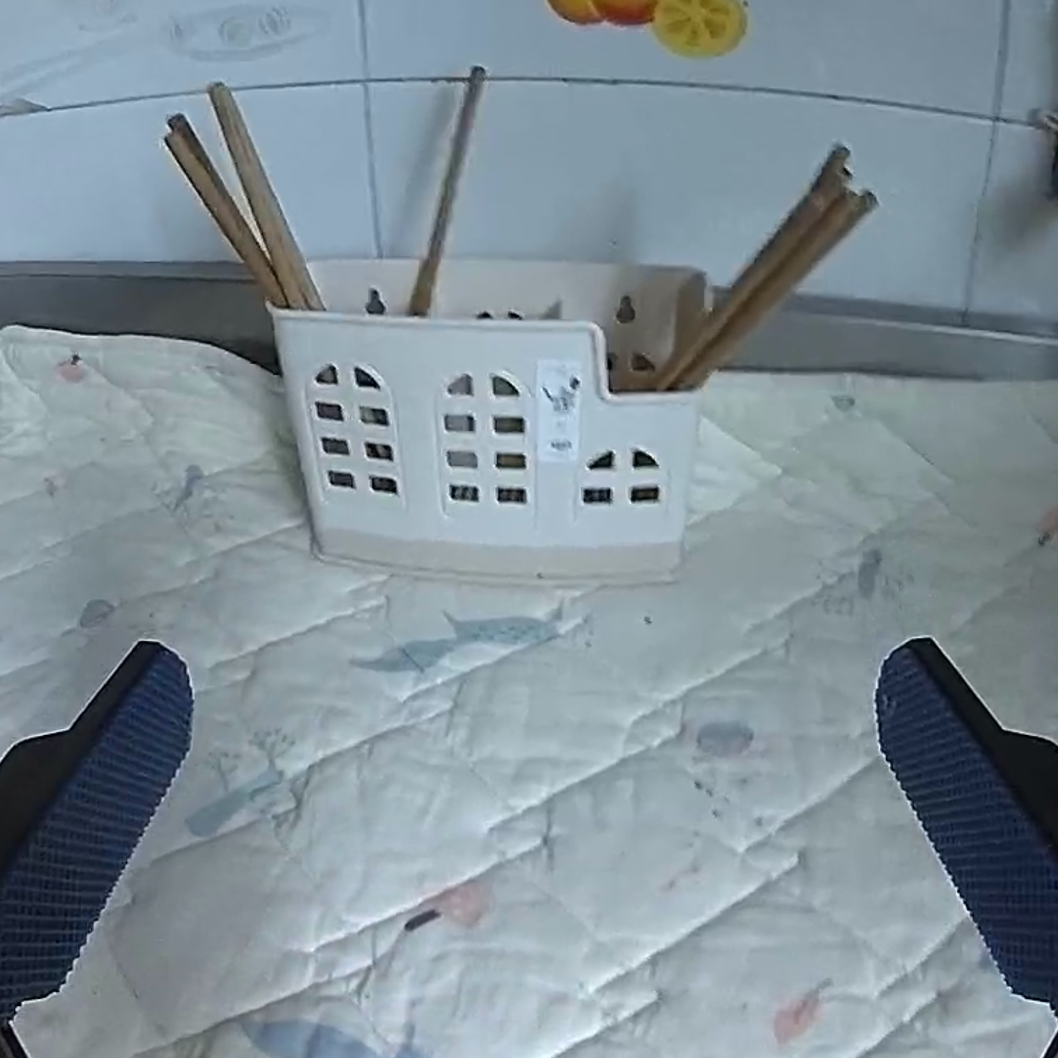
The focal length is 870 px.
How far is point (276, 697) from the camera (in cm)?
35.3
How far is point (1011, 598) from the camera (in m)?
0.390
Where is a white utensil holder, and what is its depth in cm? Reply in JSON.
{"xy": [463, 438], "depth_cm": 38.4}
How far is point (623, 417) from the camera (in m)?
0.376
